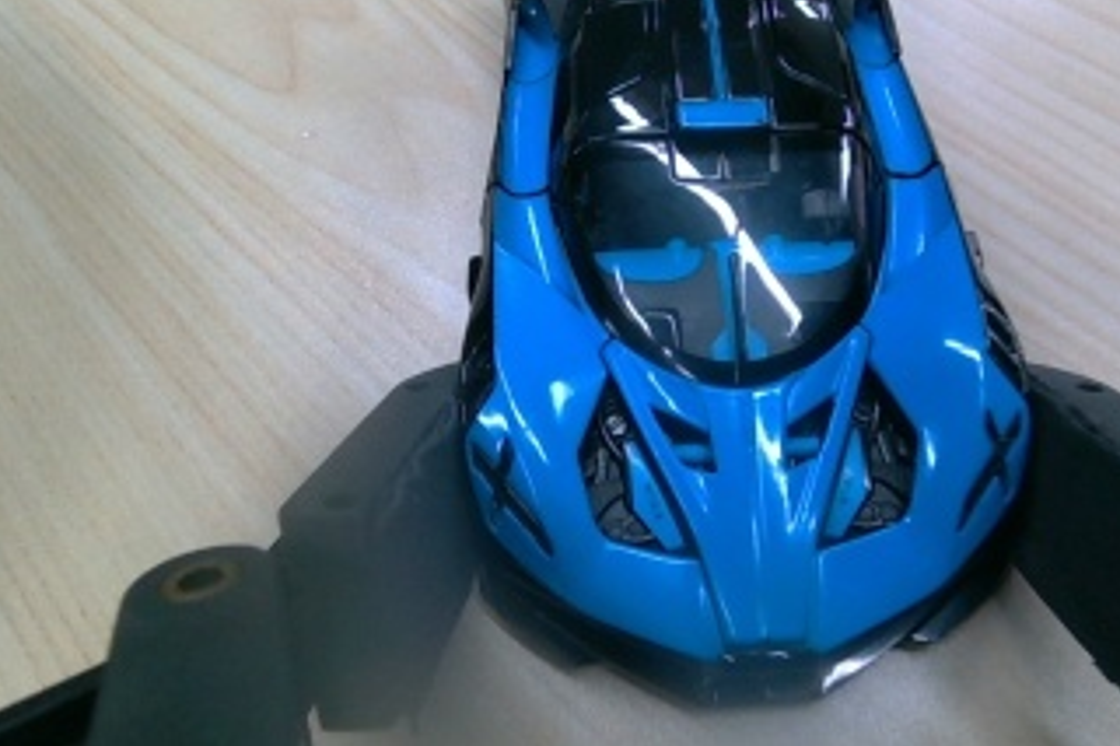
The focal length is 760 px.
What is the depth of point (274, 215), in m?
0.13
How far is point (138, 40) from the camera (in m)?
0.16
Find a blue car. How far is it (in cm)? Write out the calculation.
Location: (743, 369)
Opposite edges: (470, 325), (1009, 325)
Size in pixels = 1009 - 470 = 539 px
Actual size ≈ 5.8 cm
Depth = focal length * actual size / size in pixels = 760 * 5.8 / 539 = 8.2 cm
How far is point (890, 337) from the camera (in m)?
0.08
